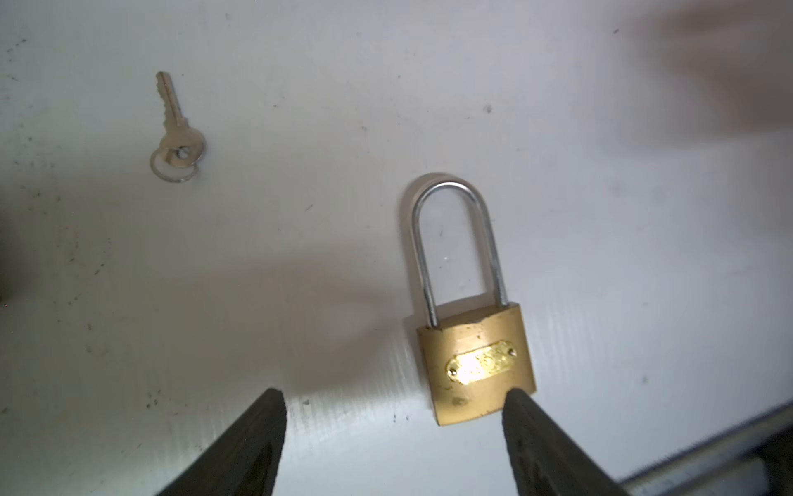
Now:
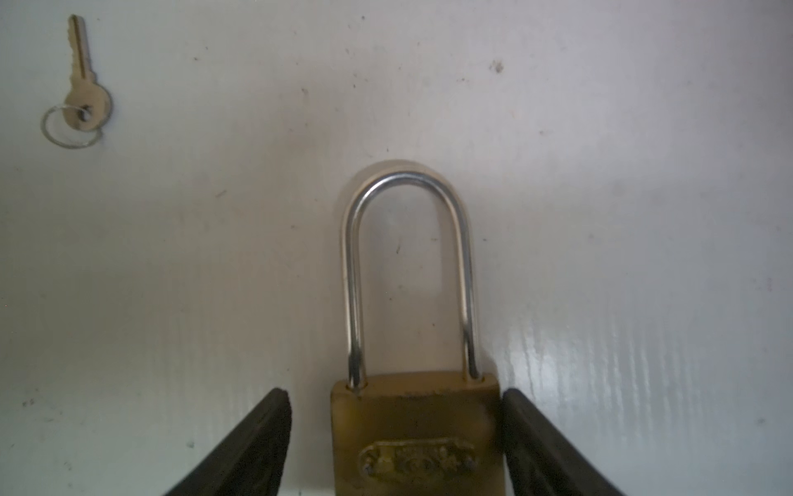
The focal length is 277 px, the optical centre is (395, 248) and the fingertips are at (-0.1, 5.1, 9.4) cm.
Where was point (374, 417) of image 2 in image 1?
[452, 340]
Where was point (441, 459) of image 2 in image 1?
[496, 357]
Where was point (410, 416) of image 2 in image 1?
[474, 335]
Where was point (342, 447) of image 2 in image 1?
[433, 365]
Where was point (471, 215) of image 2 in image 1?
[487, 205]
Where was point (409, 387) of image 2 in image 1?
[466, 319]
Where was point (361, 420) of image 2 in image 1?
[444, 344]
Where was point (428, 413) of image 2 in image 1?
[484, 330]
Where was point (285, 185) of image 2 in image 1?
[358, 197]
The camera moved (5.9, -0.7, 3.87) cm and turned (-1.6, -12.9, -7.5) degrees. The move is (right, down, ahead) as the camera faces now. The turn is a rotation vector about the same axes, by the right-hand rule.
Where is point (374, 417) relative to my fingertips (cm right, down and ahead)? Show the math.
Match in image 1: (452, 340)
Lens distortion: small
With the camera's turn undone = (452, 340) rotated by (1.6, 12.9, 7.5) degrees = (507, 349)
Parallax in x = 507 - 374 = 133 px
Pixels from centre = 507 - 395 = 112 px
Depth = (focal length * move right - pixels from centre * move ahead) / parallax = (277 * 5.9 - 112 * 3.87) / 133 = (1634.3 - 433.44) / 133 = 1200.86 / 133 = 9.0 cm
Right of the camera: about -0.7 cm
Down from the camera: about 5.2 cm
Offset = (right, down, depth) - fingertips = (-0.7, 5.2, 9.0) - (-0.1, 5.1, 9.4) = (-0.6, 0.1, -0.4) cm
Between the fingers? yes
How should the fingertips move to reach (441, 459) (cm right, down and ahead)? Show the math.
Match in image 1: (496, 357)
Lens distortion: small
With the camera's turn undone = (496, 357) rotated by (1.6, 12.9, 7.5) degrees = (555, 377)
Parallax in x = 555 - 441 = 114 px
Pixels from centre = 555 - 395 = 160 px
Depth = (focal length * move right - pixels from centre * move ahead) / parallax = (277 * 5.9 - 160 * 3.87) / 114 = (1634.3 - 619.2) / 114 = 1015.1 / 114 = 8.9 cm
Right of the camera: about 1.5 cm
Down from the camera: about 6.3 cm
Offset = (right, down, depth) - fingertips = (1.5, 6.3, 8.9) - (-0.1, 5.1, 9.4) = (1.6, 1.2, -0.5) cm
Between the fingers? yes
